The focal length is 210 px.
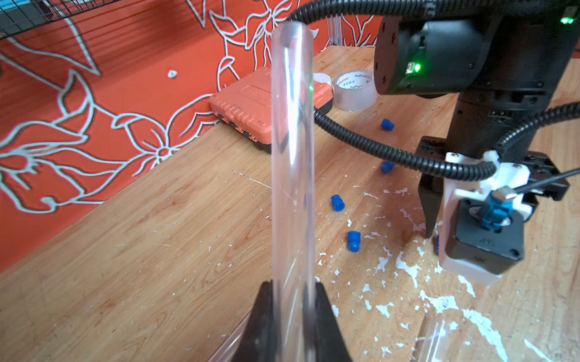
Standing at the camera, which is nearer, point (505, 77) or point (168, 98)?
point (505, 77)

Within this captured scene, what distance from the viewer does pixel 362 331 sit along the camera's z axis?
211 mm

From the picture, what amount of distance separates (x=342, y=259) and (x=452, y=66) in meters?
0.209

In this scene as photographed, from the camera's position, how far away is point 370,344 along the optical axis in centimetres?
20.4

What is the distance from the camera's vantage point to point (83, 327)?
0.961 feet

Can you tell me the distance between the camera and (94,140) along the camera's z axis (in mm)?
442

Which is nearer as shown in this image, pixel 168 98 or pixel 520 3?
pixel 520 3

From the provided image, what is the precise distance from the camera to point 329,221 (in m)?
0.299

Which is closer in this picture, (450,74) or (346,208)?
(450,74)

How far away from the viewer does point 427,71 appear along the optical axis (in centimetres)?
13.0

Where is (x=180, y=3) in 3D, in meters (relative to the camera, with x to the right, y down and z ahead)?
(-0.232, -0.353, 0.449)

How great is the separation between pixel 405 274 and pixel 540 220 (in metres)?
0.164

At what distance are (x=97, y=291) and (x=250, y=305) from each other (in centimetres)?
24.1

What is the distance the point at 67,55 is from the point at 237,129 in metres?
0.299

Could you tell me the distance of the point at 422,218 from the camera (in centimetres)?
26.5

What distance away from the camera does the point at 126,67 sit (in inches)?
16.97

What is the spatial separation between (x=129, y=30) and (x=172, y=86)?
11.4 centimetres

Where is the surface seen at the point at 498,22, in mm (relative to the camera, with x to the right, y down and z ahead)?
(117, -83, 112)

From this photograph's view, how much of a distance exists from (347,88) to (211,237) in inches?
14.40

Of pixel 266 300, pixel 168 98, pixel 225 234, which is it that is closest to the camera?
pixel 266 300

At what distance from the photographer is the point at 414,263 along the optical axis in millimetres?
236

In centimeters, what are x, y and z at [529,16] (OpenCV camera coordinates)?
(12.8, -8.3, 10.6)

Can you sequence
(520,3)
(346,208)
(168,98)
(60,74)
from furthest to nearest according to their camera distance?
(168,98)
(60,74)
(346,208)
(520,3)
